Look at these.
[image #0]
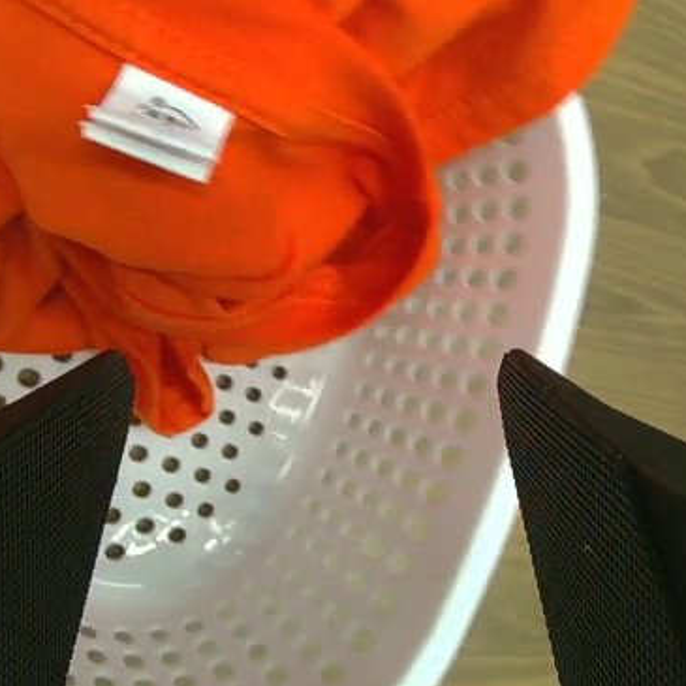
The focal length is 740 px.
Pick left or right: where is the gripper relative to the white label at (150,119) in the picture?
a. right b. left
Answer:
a.
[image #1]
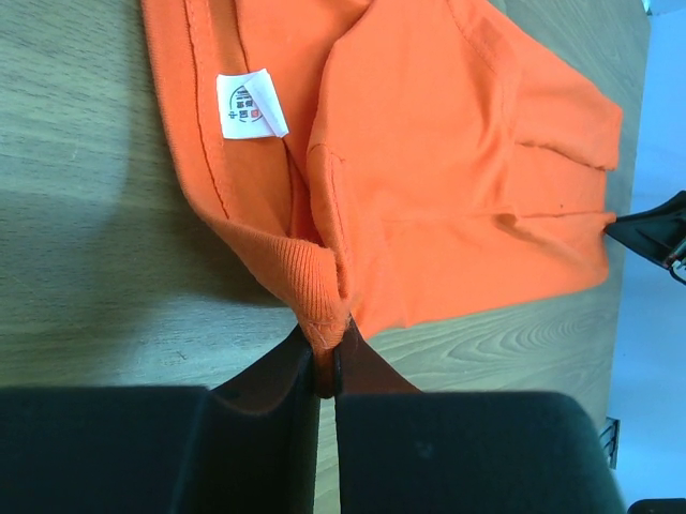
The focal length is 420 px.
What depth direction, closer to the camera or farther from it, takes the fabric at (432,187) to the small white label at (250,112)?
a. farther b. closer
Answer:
b.
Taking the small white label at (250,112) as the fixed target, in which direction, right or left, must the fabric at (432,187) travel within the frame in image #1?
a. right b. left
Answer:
b.
